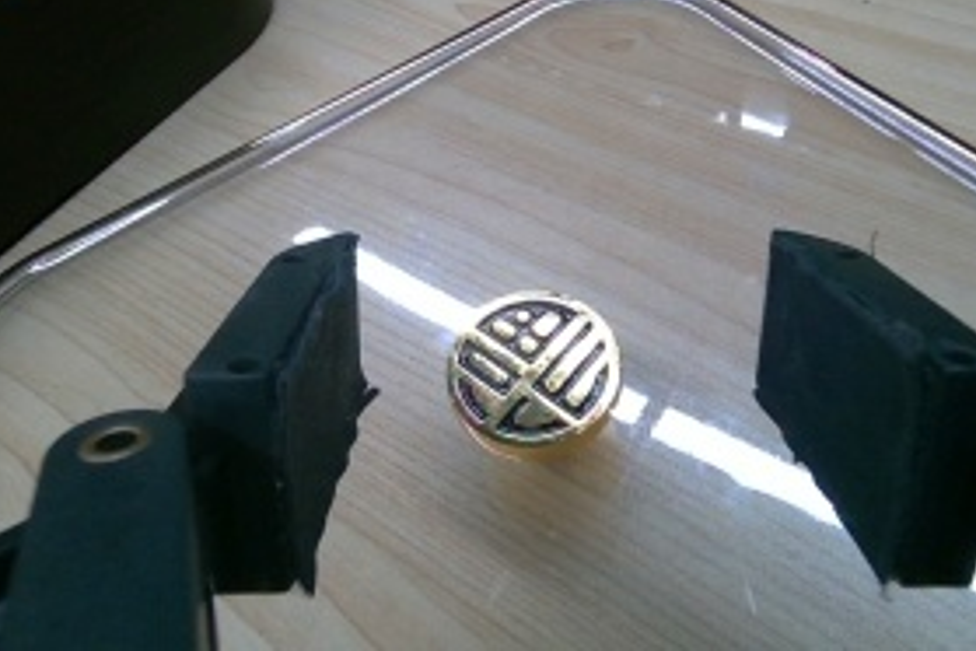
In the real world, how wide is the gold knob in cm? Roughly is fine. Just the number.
3
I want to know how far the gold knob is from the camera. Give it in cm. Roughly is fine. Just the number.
14
